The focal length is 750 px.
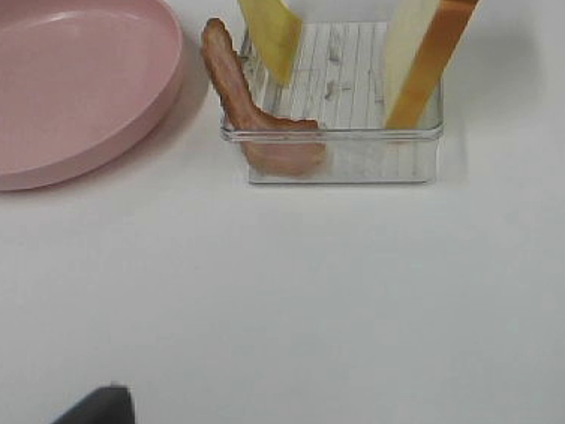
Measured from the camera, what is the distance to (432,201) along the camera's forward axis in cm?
45.6

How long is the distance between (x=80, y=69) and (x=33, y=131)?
67 mm

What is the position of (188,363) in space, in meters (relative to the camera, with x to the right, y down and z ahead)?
(-0.050, 0.081, 0.405)

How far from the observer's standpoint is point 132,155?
1.709 ft

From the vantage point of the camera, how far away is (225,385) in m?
0.39

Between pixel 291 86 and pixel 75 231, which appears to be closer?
pixel 75 231

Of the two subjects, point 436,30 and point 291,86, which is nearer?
point 436,30

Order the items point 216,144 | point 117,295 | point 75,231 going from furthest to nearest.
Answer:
1. point 216,144
2. point 75,231
3. point 117,295

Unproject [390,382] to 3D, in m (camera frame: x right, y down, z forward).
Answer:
(0.055, 0.088, 0.379)

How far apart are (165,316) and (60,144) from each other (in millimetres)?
167

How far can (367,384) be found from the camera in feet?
1.25

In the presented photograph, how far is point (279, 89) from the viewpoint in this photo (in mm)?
542

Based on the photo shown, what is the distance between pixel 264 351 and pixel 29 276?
0.510 feet

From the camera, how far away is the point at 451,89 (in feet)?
1.72

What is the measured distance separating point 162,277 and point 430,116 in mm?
188

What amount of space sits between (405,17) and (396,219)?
139mm

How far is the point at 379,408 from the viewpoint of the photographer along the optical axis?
14.58 inches

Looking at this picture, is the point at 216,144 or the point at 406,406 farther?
the point at 216,144

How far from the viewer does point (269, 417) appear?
0.38 metres

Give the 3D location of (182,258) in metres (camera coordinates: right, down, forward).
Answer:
(-0.060, 0.028, 0.455)

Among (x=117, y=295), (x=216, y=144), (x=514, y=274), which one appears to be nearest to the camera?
(x=514, y=274)

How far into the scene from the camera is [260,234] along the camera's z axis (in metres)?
0.46

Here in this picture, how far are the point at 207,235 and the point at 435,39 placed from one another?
179 mm
